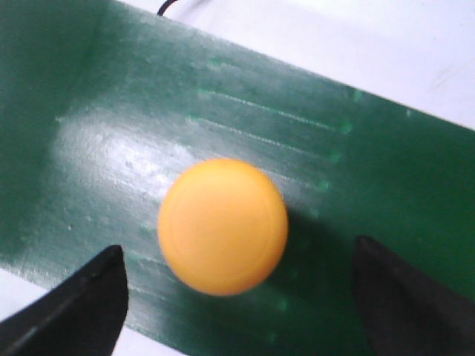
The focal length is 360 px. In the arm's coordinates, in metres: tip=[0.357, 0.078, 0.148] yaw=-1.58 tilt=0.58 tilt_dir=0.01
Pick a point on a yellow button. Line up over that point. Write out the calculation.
Yellow button: at (223, 225)
Spot straight below the gripper: (244, 269)
Gap right in the image ≈ -0.006 m
Gap up in the image ≈ 0.014 m
Image right, in the arm's axes = (cos(yaw), sin(yaw)) = (cos(-1.58), sin(-1.58)) = (-0.009, -1.000)
Image up, in the arm's axes = (-sin(yaw), cos(yaw)) = (1.000, -0.009)
Move = gap right × image right + gap up × image up = -0.006 × (-0.009, -1.000) + 0.014 × (1.000, -0.009) = (0.014, 0.006) m
New position = tip + move = (0.357, 0.078) + (0.014, 0.006) = (0.371, 0.084) m
Distance to move = √(0.014² + 0.006²) = 0.015 m
Lined up before the move (within 0.02 m)? 0.015 < 0.02, so yes
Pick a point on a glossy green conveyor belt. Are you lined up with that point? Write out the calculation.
Glossy green conveyor belt: at (119, 96)
Spot straight below the gripper: (244, 269)
Gap right in the image ≈ -0.063 m
Gap up in the image ≈ 0.085 m
Image right, in the arm's axes = (cos(yaw), sin(yaw)) = (cos(-1.58), sin(-1.58)) = (-0.009, -1.000)
Image up, in the arm's axes = (-sin(yaw), cos(yaw)) = (1.000, -0.009)
Move = gap right × image right + gap up × image up = -0.063 × (-0.009, -1.000) + 0.085 × (1.000, -0.009) = (0.086, 0.062) m
New position = tip + move = (0.357, 0.078) + (0.086, 0.062) = (0.443, 0.140) m
Distance to move = √(0.086² + 0.062²) = 0.106 m
Lined up (within 0.02 m)? 0.106 ≥ 0.02, so no
